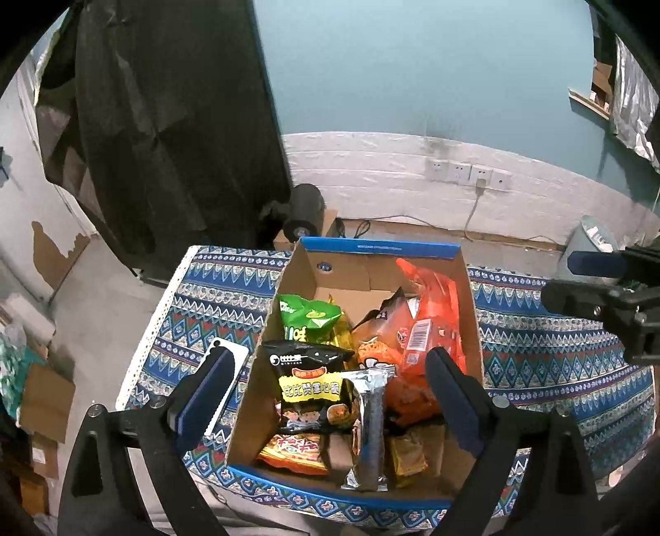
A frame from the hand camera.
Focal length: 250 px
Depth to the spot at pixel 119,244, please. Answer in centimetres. ~52.8 cm
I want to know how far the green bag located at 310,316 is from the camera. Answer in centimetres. ~26.2 cm
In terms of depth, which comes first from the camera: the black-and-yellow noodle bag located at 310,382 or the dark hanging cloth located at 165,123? the black-and-yellow noodle bag
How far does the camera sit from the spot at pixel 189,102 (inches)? ~14.8 in
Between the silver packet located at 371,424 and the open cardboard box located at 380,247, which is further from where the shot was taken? the open cardboard box
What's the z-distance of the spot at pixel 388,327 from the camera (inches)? ~10.1 in
